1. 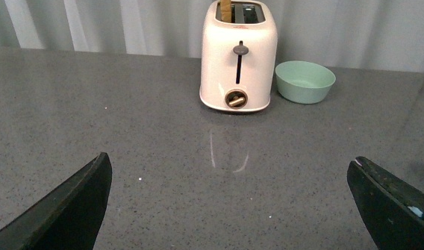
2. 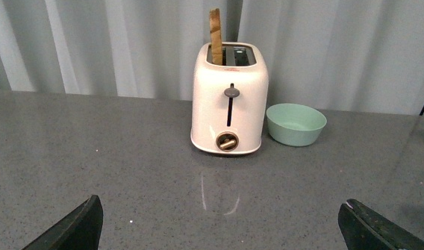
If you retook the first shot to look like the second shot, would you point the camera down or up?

Up.

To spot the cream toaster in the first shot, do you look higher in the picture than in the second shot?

Yes.

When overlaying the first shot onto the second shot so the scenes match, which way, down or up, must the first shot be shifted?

Down.

